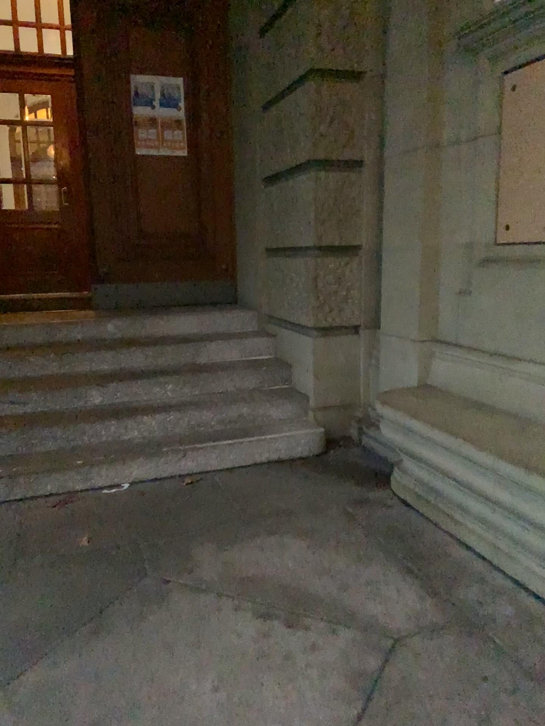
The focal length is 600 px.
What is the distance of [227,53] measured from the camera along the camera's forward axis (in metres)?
4.88

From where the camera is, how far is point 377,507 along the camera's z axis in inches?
115

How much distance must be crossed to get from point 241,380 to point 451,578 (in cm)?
217

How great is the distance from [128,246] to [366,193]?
84.4 inches

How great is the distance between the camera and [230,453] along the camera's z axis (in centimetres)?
352

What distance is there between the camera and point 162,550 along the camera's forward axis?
2537mm

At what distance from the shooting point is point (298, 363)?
13.5ft

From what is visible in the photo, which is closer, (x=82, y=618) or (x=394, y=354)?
(x=82, y=618)

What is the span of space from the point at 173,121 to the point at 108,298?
155cm

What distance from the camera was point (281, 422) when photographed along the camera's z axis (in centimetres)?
381

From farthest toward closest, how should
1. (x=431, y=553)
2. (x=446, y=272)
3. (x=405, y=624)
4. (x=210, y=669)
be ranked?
1. (x=446, y=272)
2. (x=431, y=553)
3. (x=405, y=624)
4. (x=210, y=669)

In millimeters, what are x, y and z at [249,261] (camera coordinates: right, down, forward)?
(-178, -781, 4980)

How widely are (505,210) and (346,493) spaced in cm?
159

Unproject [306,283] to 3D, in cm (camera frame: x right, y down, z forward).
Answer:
(23, -46, 388)

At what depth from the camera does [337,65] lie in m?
3.59

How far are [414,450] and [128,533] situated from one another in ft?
4.51

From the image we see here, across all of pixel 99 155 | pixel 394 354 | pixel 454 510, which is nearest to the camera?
pixel 454 510

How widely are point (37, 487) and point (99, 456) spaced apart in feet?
1.25

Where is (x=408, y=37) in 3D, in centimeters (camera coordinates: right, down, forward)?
(73, -169, 320)

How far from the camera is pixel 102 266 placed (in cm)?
490

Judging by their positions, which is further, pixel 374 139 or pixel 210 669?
pixel 374 139

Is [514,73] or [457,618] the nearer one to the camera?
[457,618]

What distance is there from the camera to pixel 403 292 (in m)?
3.40
